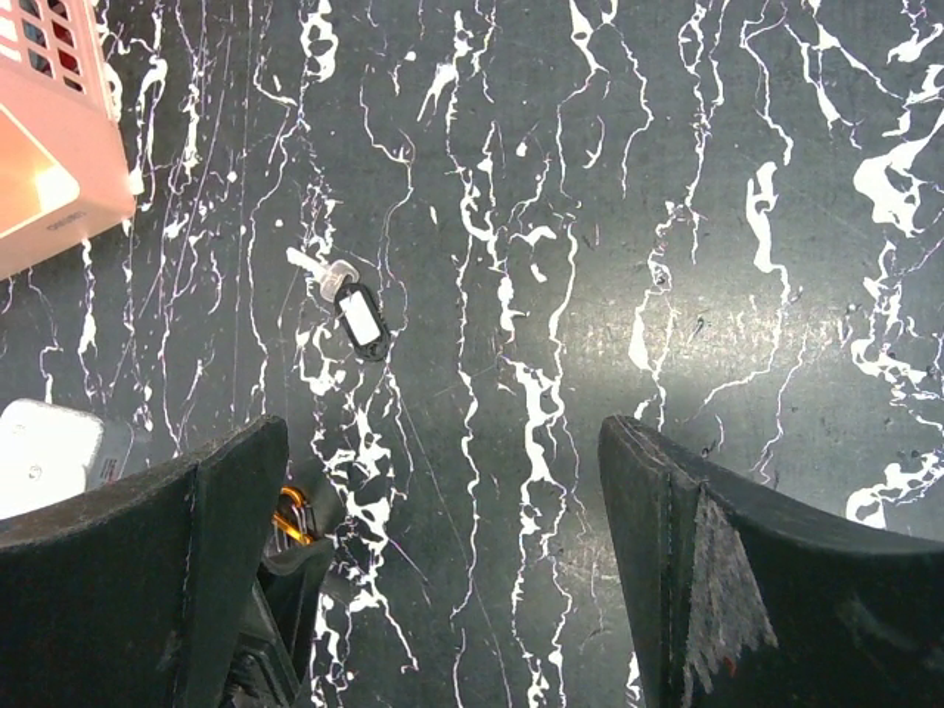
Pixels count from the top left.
Does the end effector need a leftward or rightward shift to align with the orange slotted organizer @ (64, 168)?
Options: right | left
left

Quick check: fingertips to the orange slotted organizer, along the approach axis, how far?
Options: 23.1 centimeters | 38.9 centimeters | 65.7 centimeters | 13.7 centimeters
23.1 centimeters

